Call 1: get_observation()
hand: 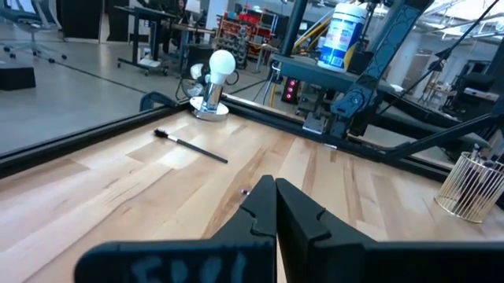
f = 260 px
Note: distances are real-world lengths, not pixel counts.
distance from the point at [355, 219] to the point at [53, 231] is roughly thirty-six centimetres
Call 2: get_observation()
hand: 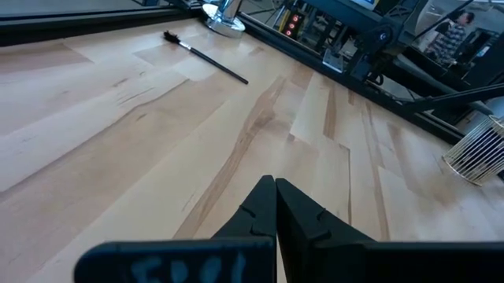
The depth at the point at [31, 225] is fourteen centimetres.
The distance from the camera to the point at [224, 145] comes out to twenty-five centimetres.
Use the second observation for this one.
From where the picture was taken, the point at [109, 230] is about fifteen centimetres away.
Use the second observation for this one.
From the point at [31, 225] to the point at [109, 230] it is four centimetres.
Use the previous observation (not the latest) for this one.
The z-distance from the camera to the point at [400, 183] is fifty-two centimetres.
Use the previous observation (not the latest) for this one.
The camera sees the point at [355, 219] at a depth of thirty-seven centimetres.
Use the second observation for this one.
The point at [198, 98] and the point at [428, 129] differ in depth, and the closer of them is the point at [198, 98].
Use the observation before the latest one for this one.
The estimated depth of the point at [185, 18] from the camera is four hundred twelve centimetres.
